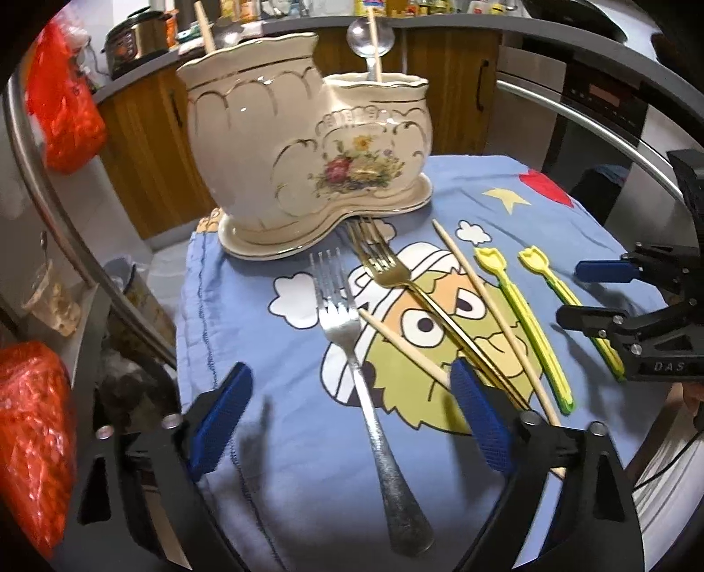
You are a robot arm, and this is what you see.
Input: Identify the one closer to the camera: the silver fork at column 352, row 347 or the gold fork at column 387, row 268.
Output: silver fork
Input: i need the depth for the blue cartoon cloth at column 549, row 211
Answer in inches. Round it. Number only.
Output: 9
Input: I want to know how far the cream ceramic holder at column 304, row 145 is from the camera. Answer in inches. Round it. Number only.
Output: 5
Input: i need the depth for the spot at pixel column 535, row 199
Answer in inches. Round it. Number only.
Output: 10
Input: What depth would a depth sensor at the camera report for the spot at pixel column 320, row 425? Answer in inches. Round it. Number only.
Output: 5
Input: What distance separates the spot at pixel column 240, row 272 from the camera? Answer in inches. Round it. Number only.
Output: 7
Input: Who is nearer to the camera, the spot at pixel column 304, row 127 or the spot at pixel column 471, row 332?
Output: spot at pixel column 304, row 127
